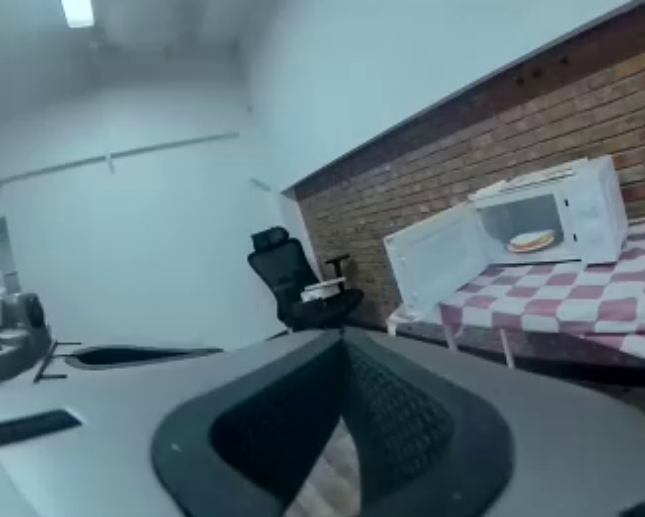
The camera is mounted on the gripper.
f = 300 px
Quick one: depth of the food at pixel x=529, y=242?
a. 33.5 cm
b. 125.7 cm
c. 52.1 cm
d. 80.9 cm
d
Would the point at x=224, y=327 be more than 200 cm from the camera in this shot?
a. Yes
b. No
a
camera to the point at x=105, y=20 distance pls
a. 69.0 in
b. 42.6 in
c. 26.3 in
a
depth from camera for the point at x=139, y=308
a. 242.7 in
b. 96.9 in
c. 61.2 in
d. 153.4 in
b
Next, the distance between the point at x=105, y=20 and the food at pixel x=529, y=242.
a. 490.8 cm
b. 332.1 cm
b
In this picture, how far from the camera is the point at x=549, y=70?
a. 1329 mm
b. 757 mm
b
